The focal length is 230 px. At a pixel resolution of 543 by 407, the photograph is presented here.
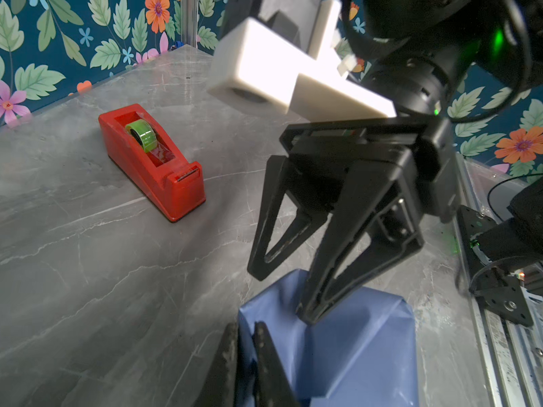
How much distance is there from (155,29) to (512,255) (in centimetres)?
81.3

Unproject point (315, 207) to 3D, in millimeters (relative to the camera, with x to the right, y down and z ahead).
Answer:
(33, 3, 182)

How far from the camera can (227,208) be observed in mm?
332

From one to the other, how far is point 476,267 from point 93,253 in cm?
55.5

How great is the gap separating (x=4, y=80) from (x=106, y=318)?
0.376 meters

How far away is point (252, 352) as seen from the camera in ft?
0.263

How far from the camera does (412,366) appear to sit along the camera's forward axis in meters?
0.120

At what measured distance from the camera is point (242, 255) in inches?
11.58

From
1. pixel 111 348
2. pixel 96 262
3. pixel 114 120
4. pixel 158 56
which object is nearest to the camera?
pixel 111 348

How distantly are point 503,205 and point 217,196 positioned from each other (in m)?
0.618

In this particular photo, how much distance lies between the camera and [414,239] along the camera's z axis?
0.453 ft

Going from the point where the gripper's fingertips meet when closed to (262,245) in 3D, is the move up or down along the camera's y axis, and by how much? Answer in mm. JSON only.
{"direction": "up", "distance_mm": 25}

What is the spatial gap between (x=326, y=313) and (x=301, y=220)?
7.5cm

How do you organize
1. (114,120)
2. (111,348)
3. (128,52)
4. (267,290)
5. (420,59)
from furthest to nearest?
(128,52) → (114,120) → (111,348) → (420,59) → (267,290)

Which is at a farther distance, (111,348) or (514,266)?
(514,266)

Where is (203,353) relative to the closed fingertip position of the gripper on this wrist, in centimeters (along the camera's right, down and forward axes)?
(-5.8, 8.9, 12.7)

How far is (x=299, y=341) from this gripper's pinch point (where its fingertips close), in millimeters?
38

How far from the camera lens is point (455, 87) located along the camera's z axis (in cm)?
15.9

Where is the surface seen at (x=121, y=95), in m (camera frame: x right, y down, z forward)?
(-0.290, -0.195, 0.410)

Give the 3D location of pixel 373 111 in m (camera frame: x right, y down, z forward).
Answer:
(0.050, -0.043, 0.121)

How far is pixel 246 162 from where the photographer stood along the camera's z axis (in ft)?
1.320

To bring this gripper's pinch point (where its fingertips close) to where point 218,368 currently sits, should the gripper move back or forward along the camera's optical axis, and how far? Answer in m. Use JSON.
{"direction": "back", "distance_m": 0.025}

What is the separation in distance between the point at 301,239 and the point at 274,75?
0.387 feet

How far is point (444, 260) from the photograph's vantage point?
0.401 metres

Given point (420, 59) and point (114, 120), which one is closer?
point (420, 59)

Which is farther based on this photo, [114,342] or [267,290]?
[114,342]

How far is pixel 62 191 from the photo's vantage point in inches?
10.54
